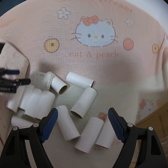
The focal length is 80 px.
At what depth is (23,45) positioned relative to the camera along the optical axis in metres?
0.26

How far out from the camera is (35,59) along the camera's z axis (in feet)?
0.99

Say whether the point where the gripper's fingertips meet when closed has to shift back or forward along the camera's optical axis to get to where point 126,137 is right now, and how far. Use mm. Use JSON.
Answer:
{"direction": "back", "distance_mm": 77}

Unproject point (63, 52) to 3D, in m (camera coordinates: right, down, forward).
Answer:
(-0.081, -0.127, 0.296)

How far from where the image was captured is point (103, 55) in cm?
31.4

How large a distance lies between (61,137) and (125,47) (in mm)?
421

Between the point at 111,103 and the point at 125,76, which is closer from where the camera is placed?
the point at 111,103

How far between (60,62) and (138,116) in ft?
1.16

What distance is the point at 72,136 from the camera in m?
0.16

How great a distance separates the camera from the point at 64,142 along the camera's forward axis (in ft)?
0.48

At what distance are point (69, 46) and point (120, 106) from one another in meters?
0.29

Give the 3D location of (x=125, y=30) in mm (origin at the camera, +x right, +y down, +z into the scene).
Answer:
(196, -257, 274)

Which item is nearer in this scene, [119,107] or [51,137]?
[51,137]

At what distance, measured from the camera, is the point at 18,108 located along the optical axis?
18.0cm

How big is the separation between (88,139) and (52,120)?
0.422ft

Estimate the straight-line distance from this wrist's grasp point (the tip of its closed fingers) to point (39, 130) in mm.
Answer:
81

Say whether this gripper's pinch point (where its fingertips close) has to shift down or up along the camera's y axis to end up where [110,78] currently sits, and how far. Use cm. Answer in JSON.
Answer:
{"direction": "up", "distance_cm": 6.5}

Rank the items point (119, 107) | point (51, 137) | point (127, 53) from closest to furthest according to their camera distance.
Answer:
point (51, 137) → point (119, 107) → point (127, 53)

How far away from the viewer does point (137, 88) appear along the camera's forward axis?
0.29 metres

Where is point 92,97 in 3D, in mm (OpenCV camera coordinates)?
(27, 40, 237)

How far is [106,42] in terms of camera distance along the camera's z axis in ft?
0.99

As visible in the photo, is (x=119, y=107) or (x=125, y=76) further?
(x=125, y=76)

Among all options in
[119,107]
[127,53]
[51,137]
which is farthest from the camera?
[127,53]

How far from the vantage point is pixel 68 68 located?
30.5cm

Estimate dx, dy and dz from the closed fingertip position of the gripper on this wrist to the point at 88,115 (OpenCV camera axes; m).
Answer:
(0.014, 0.041, 0.073)

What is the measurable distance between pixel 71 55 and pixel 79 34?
0.10 metres

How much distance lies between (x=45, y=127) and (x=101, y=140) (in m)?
0.15
